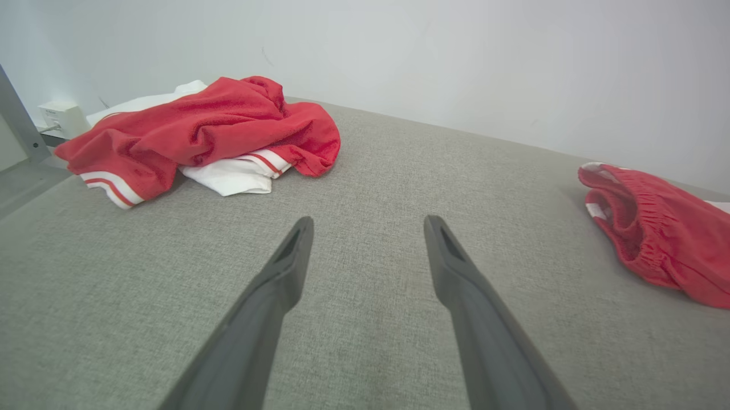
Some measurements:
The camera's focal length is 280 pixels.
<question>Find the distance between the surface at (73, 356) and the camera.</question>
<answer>14.1 cm</answer>
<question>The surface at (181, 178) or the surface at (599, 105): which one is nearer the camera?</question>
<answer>the surface at (181, 178)</answer>
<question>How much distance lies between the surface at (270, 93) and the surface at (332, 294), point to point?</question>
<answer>20.3 cm</answer>
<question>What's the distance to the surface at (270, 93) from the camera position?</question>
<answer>26.6 cm</answer>
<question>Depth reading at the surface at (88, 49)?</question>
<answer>60.8 cm</answer>
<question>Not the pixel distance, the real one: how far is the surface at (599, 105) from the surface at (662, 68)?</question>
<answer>11.5 cm</answer>
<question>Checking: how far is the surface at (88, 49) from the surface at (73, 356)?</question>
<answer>82.4 cm</answer>
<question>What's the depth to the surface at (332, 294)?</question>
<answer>18.1 cm</answer>
